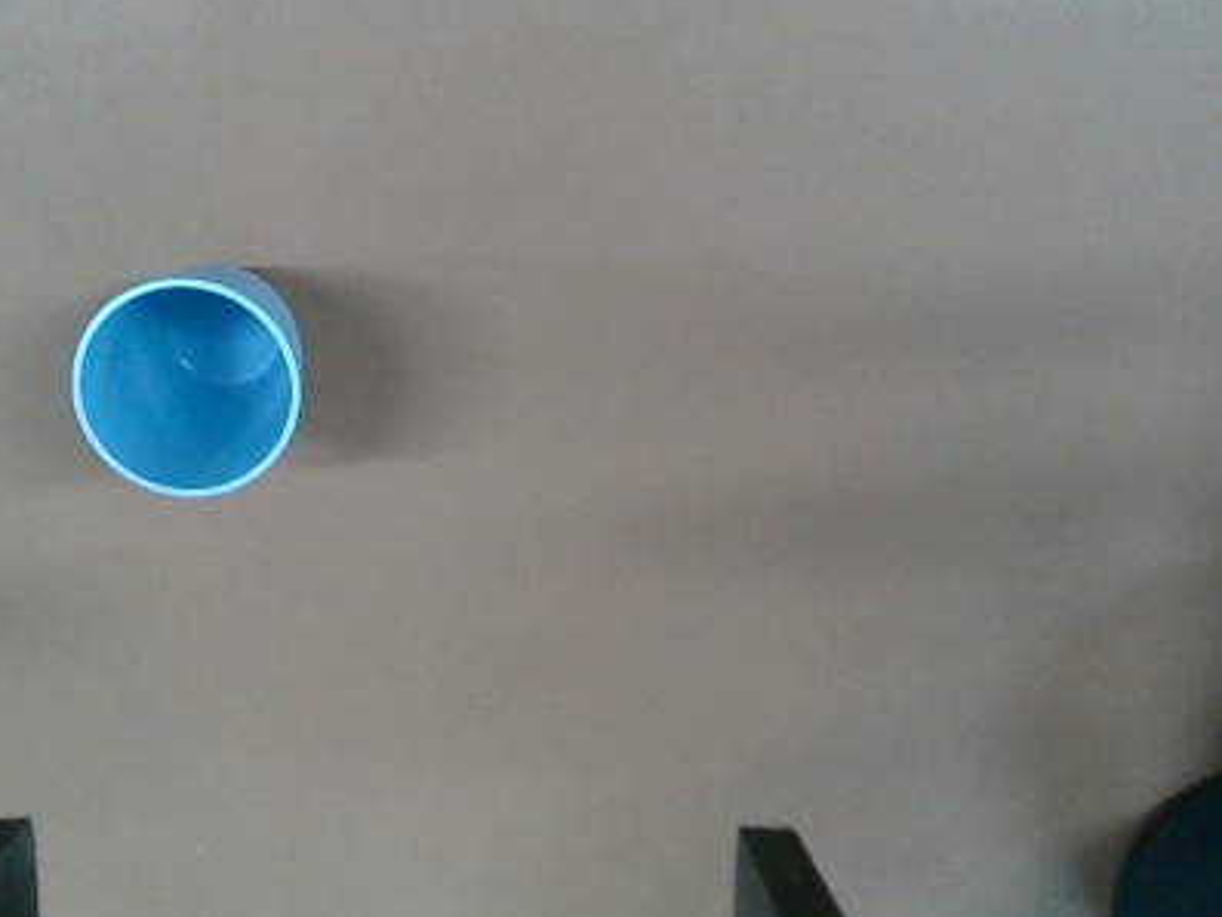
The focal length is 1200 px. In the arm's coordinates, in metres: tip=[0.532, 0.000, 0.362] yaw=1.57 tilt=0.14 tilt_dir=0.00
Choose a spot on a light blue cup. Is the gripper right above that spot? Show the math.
Light blue cup: pixel (192, 358)
Going straight down, the gripper lands at: (440, 351)
Error right in the image ≈ -0.104 m
Error up in the image ≈ 0.002 m
Image right, in the arm's axes = (cos(yaw), sin(yaw)) = (cos(1.57), sin(1.57)) = (0.001, 1.000)
Image up, in the arm's axes = (-sin(yaw), cos(yaw)) = (-1.000, 0.001)
Move = error right × image right + error up × image up = -0.104 × (0.001, 1.000) + 0.002 × (-1.000, 0.001) = (-0.002, -0.104) m
New position = tip + move = (0.532, 0.000) + (-0.002, -0.104) = (0.530, -0.104) m
Distance to move = √((-0.002)² + (-0.104)²) = 0.104 m
Lined up (within 0.02 m)? 0.104 ≥ 0.02, so no
